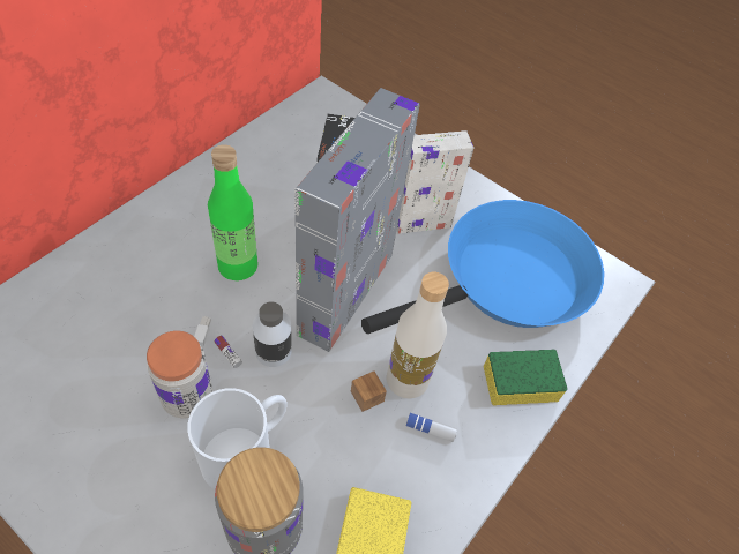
> Which one's further back, the jar located at x=260, y=502 or the box located at x=434, y=180?
box
> At what distance from the camera does pixel x=203, y=137 appear (centimeters)?
113.7
> How far does the bottle located at x=231, y=218 lie from the point of view of this shot (centimeters)?
87.1
> Tell me if pixel x=731, y=137 is nearer to the camera than 530 cm. Reply YES or NO.
YES
> At what distance from the camera does pixel x=98, y=533 appear (centimeters)?
76.1
> How far into the scene is pixel x=587, y=221, counting from the camera (centimeters)?
216.8
